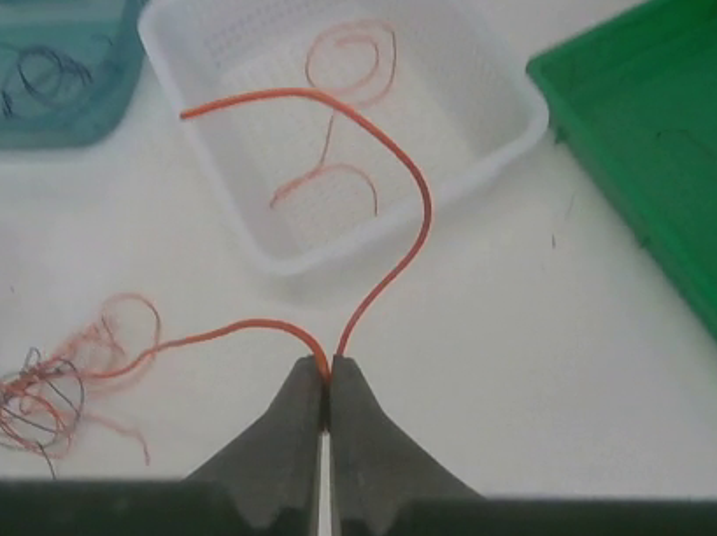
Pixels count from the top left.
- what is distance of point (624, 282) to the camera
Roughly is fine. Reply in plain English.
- That's 58 cm.
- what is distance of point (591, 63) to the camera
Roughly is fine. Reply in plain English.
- That's 65 cm.
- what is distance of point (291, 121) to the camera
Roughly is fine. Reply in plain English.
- That's 71 cm.
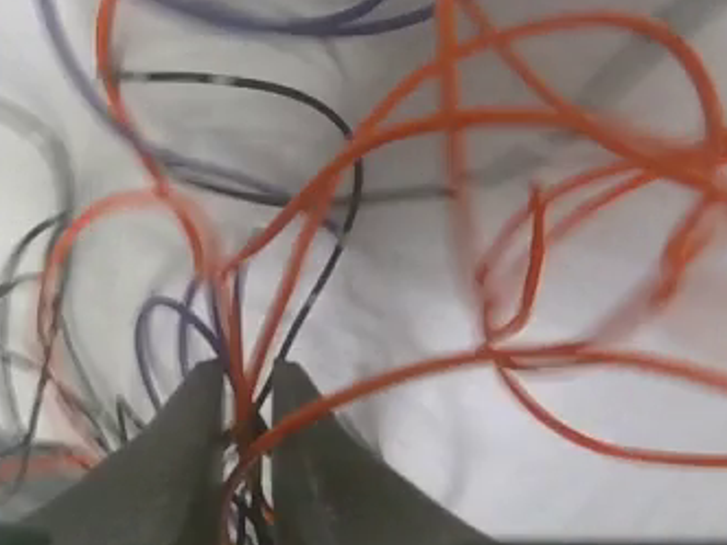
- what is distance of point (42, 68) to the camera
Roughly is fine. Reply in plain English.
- That's 16 cm.
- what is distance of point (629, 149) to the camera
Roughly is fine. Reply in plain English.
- That's 15 cm.
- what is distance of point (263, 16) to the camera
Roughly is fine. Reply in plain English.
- That's 15 cm.
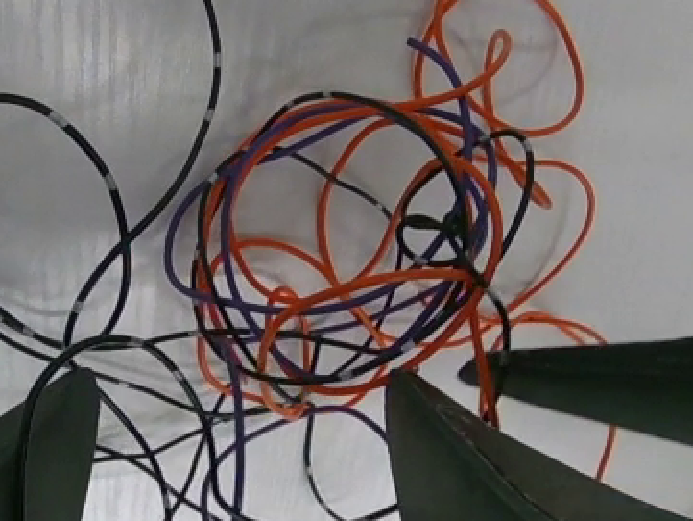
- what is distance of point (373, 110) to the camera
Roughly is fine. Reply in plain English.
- That's 18 cm.
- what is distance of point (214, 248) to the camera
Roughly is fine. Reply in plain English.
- That's 18 cm.
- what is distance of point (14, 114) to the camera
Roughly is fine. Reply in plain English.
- That's 15 cm.
